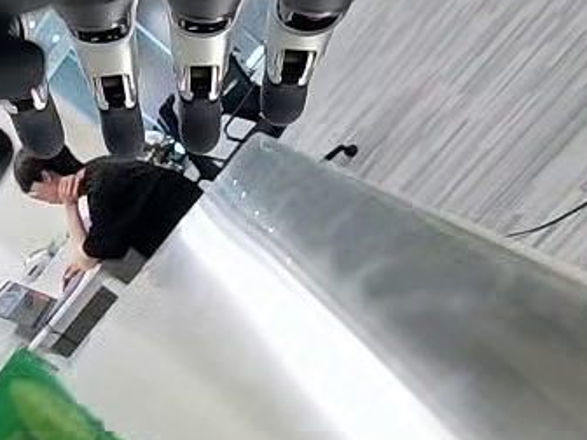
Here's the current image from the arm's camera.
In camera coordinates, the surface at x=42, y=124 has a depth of 6.9 in.
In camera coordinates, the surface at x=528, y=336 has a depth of 6.3 in.
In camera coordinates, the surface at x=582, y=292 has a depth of 6.4 in.
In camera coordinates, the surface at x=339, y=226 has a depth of 11.1 in.
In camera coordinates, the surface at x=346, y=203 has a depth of 11.5 in.
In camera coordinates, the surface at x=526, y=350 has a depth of 6.2 in.
